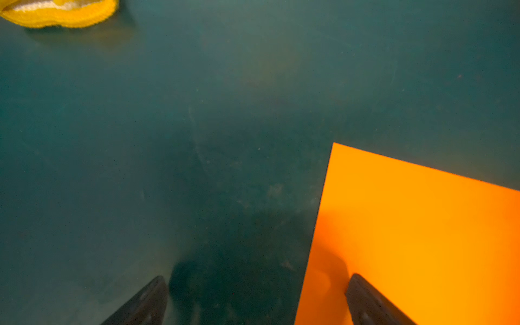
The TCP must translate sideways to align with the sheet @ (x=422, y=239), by 89 millimetres right.
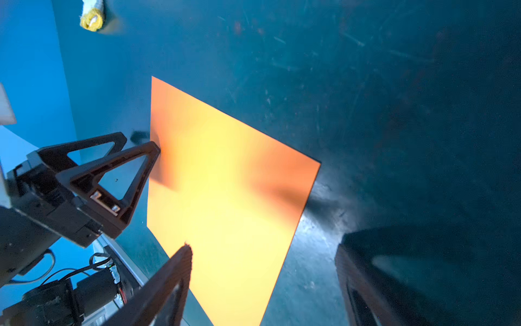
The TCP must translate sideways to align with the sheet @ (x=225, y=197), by 28 millimetres left.
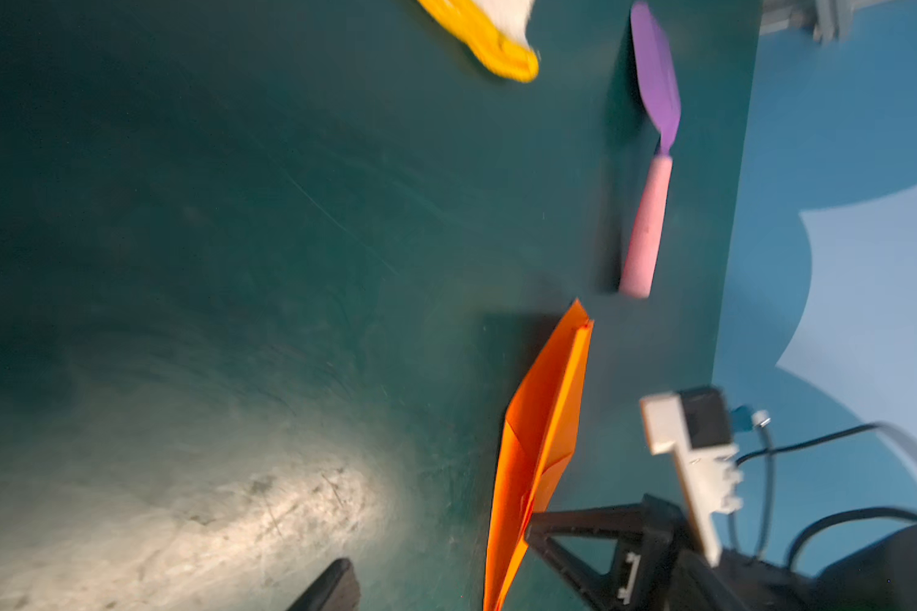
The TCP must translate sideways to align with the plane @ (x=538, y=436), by 17 millimetres right.
